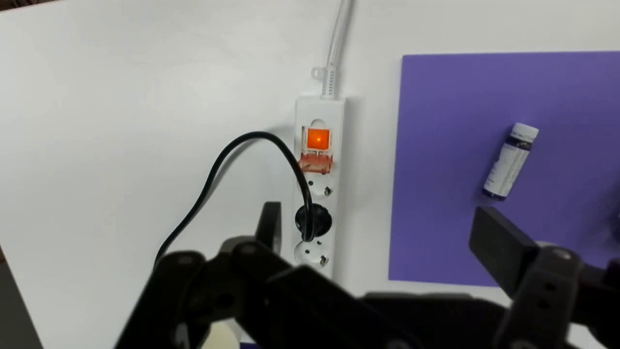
Give me the range from the camera to the small bottle at (506, 167). Report lengths in mm. Format: JSON

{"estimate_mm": 355}

How long is the small bottle at (506, 167) in reality? Report lengths in mm. Format: JSON

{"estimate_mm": 78}

